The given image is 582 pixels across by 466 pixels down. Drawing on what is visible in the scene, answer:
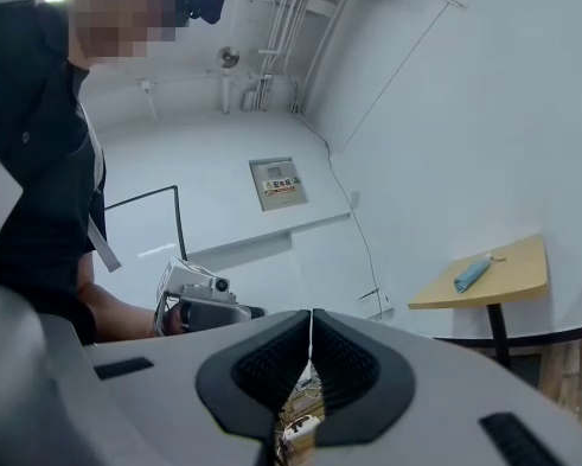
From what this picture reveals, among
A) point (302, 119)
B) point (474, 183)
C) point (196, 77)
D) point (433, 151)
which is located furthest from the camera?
point (302, 119)

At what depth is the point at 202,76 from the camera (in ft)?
4.576

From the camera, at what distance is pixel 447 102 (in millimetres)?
703

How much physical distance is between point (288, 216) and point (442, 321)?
5.225ft

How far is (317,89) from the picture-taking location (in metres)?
1.750

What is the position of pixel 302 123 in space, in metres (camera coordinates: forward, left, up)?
(2.019, -0.121, 1.365)

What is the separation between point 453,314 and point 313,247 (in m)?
1.286

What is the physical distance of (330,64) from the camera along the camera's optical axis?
4.769ft

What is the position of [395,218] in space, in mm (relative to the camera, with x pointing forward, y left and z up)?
(1360, -883, 116)

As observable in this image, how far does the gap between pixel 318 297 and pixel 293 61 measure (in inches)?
95.54

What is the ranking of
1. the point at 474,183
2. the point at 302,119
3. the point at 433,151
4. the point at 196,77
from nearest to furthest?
the point at 474,183 < the point at 433,151 < the point at 196,77 < the point at 302,119

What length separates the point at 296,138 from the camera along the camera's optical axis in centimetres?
190.9

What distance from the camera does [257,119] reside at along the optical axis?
1.889 meters

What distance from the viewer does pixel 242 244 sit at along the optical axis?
151.5 centimetres

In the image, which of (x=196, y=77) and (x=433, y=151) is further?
(x=196, y=77)

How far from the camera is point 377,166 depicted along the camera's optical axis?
1.398m

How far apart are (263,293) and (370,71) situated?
2.105 metres

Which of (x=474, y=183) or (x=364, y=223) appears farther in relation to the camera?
(x=364, y=223)

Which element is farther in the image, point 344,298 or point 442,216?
point 344,298

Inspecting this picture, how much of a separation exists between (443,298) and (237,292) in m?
1.351

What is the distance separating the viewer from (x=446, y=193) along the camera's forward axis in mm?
911

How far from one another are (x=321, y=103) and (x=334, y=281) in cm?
200.1

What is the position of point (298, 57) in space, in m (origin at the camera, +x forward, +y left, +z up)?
(1.466, -0.016, 1.910)
